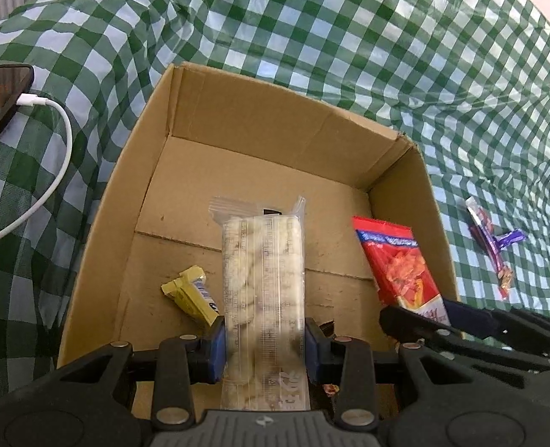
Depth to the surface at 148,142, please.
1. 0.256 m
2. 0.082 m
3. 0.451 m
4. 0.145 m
1
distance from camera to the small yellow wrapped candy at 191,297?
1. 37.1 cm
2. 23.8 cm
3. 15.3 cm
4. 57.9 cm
2
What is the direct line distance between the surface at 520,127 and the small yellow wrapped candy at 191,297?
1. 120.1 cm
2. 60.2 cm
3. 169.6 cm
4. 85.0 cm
4
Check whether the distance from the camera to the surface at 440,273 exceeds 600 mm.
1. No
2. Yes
1
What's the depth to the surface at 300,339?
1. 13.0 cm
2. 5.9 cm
1
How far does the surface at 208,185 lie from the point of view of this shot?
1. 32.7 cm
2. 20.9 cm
1
